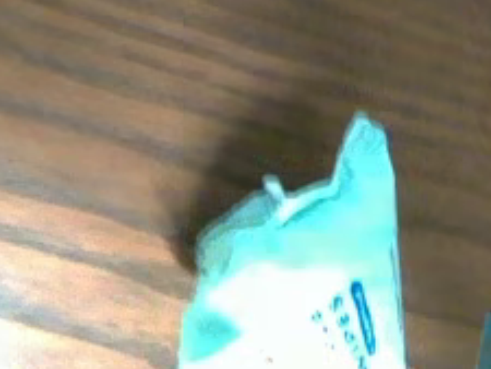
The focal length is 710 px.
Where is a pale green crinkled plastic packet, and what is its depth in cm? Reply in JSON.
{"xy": [293, 346], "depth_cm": 15.1}
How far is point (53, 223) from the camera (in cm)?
16.6
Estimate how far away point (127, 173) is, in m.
0.172
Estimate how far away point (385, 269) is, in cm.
16.0
